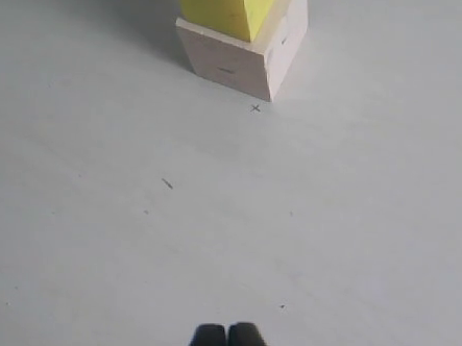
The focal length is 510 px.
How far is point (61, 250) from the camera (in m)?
0.478
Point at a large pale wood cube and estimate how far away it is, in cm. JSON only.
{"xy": [253, 68], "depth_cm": 42.1}
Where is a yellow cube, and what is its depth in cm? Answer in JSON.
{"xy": [235, 13], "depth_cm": 36.7}
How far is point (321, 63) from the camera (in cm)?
47.0
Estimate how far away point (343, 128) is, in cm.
45.2
